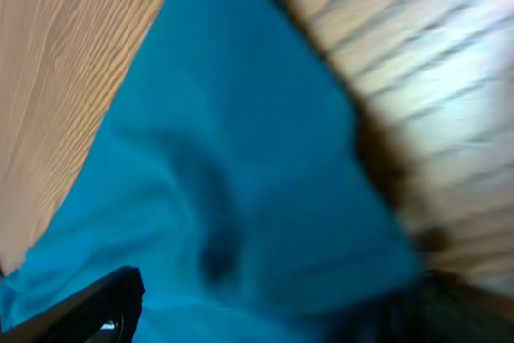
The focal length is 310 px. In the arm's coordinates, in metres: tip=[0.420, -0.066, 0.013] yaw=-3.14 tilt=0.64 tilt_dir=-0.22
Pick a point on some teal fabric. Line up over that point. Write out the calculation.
Teal fabric: at (223, 199)
Spot straight below the gripper: (298, 259)
Offset right in the image ≈ -0.040 m
Offset up in the image ≈ 0.011 m
Image right, in the arm's axes = (cos(yaw), sin(yaw)) = (cos(-3.14), sin(-3.14)) = (-1.000, -0.002)
Image up, in the arm's axes = (-sin(yaw), cos(yaw)) = (0.002, -1.000)
Move = offset right × image right + offset up × image up = -0.040 × (-1.000, -0.002) + 0.011 × (0.002, -1.000) = (0.040, -0.011) m
Goal = tip + move = (0.420, -0.066) + (0.040, -0.011) = (0.460, -0.077) m
Distance to move = √(0.040² + (-0.011)²) = 0.041 m
Lined up already (within 0.02 m)? 0.041 ≥ 0.02, so no
